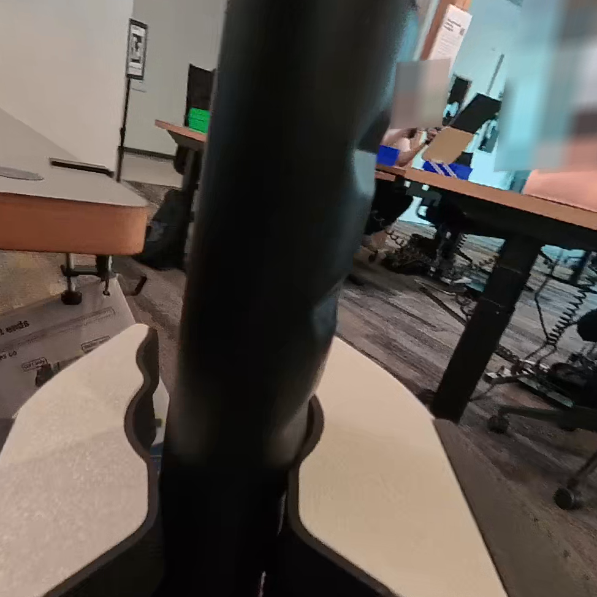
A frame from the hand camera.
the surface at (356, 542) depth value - 7 centimeters.
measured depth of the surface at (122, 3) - 458 centimeters.
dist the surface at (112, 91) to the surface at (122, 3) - 70 centimeters.
